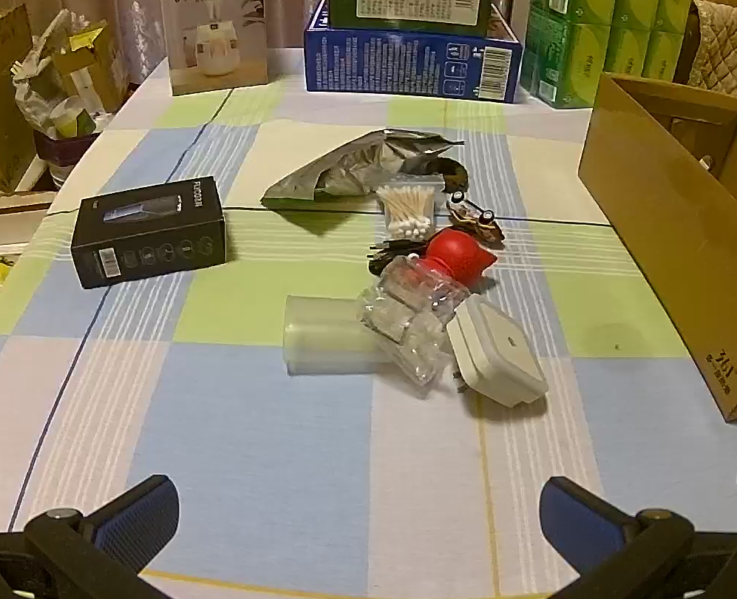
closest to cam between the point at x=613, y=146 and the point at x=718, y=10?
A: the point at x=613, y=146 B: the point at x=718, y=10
A
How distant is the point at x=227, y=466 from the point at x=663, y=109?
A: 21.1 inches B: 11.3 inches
A
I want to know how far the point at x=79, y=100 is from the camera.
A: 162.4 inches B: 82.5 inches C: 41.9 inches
C
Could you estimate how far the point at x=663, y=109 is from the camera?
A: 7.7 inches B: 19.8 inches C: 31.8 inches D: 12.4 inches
B
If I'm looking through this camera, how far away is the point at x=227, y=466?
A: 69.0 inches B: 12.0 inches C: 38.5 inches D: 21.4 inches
B
